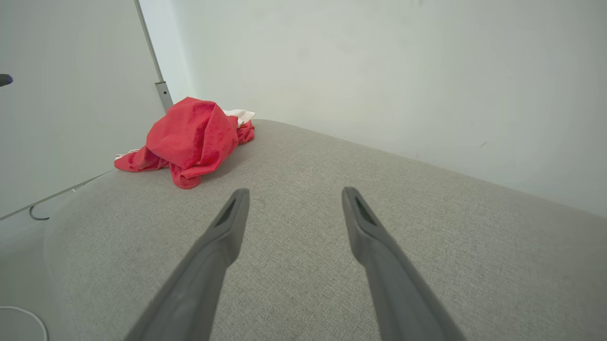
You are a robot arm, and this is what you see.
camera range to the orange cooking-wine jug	Orange cooking-wine jug not found.
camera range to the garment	34.3 cm.
